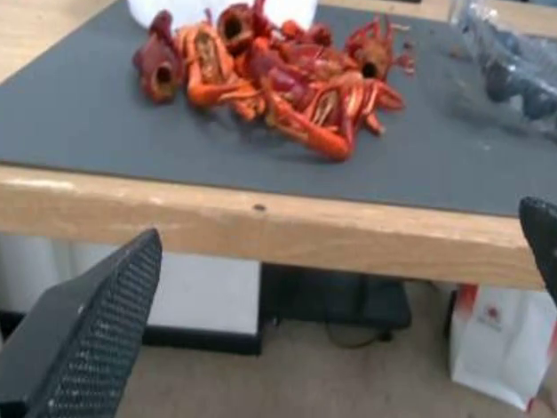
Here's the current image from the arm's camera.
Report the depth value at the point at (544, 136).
About 12.3in
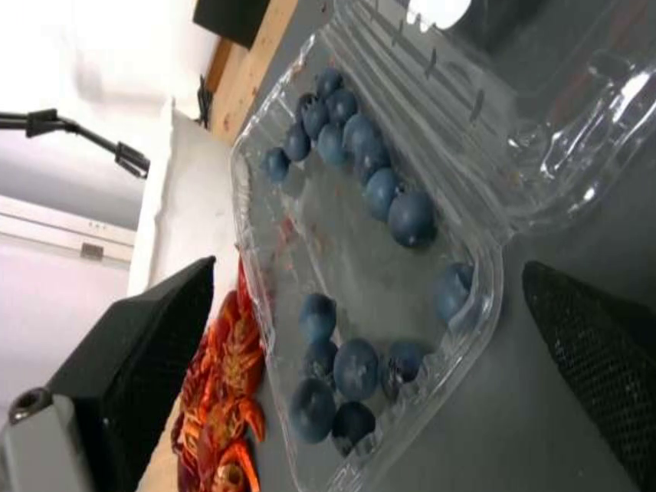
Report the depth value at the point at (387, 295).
About 7.2in
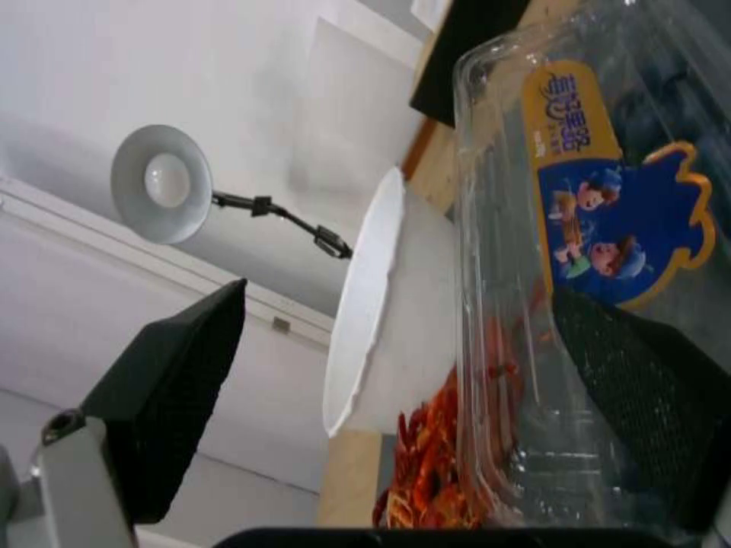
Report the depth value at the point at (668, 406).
About 3.0in
